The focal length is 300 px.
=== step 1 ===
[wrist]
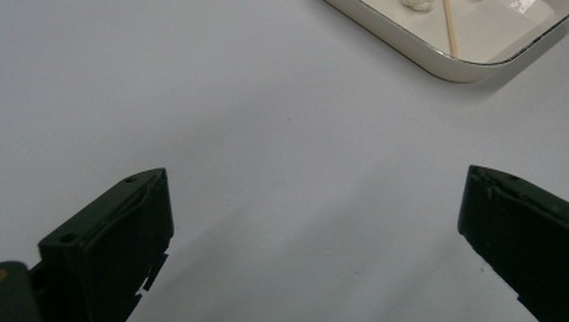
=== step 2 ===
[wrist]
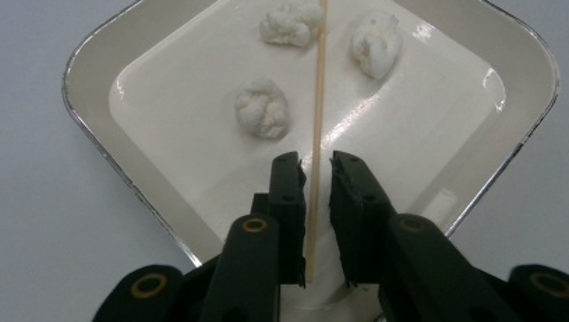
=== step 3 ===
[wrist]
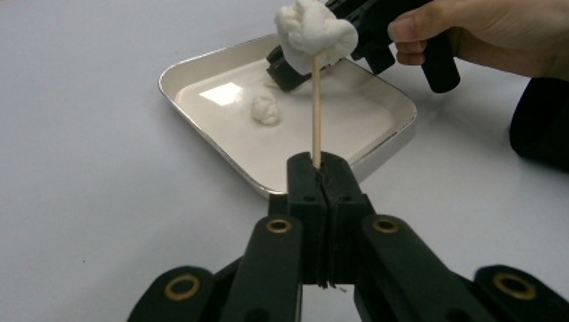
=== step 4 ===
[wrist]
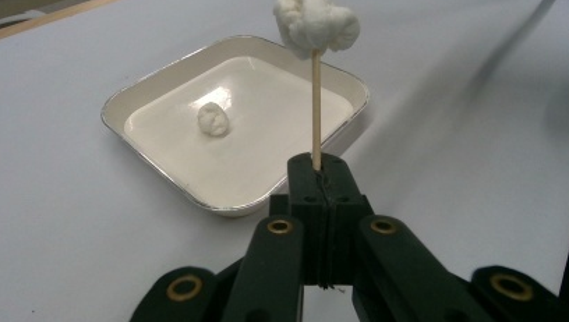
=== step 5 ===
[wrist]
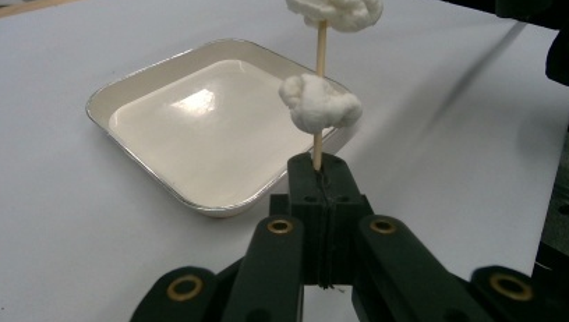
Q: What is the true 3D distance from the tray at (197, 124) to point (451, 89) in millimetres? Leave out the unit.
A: 227
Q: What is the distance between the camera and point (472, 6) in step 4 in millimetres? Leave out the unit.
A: 352
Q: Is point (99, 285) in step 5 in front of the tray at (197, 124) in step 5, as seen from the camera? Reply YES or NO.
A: YES
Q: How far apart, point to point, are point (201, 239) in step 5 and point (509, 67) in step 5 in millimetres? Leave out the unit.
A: 344
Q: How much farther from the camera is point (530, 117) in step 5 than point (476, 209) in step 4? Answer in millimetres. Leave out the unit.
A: 82
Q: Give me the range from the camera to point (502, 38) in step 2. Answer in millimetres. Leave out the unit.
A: 126
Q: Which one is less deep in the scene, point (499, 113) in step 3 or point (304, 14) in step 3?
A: point (304, 14) in step 3
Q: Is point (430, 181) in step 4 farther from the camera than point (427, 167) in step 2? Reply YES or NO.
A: YES
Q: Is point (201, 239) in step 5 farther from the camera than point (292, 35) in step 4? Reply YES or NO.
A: YES
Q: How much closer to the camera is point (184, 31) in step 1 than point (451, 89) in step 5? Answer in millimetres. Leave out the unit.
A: 87
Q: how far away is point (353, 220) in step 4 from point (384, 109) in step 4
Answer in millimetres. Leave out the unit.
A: 172
